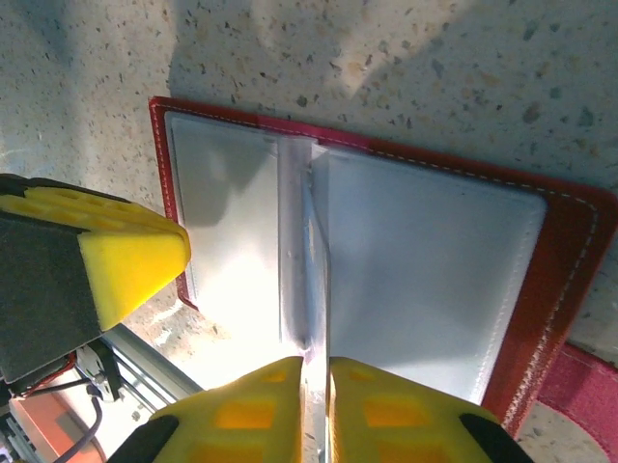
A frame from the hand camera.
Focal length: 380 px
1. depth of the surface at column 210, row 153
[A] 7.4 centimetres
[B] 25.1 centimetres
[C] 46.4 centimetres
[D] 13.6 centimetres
D
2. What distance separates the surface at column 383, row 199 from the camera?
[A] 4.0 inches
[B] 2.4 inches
A
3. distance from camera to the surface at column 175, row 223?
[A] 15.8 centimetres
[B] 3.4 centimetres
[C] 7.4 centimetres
A
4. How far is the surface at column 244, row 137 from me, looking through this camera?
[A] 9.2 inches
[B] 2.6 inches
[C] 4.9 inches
C
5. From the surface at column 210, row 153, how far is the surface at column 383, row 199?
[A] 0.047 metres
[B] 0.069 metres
B
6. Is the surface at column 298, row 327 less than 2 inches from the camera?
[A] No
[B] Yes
A
